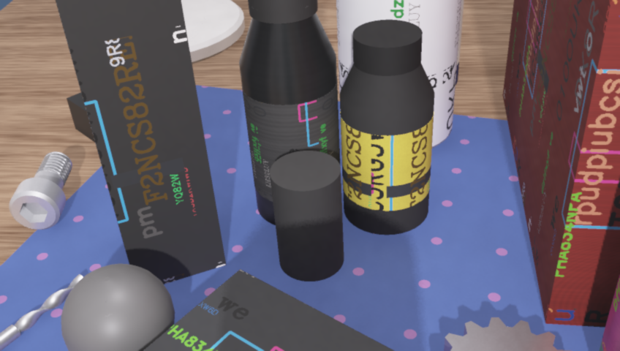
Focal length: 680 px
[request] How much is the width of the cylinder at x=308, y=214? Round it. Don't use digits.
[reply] one inch
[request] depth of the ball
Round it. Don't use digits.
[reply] ten inches
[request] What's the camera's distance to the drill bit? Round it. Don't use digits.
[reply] twelve inches
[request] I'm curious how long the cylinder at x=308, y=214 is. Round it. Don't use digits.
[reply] two inches
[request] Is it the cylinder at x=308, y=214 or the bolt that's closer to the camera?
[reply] the cylinder
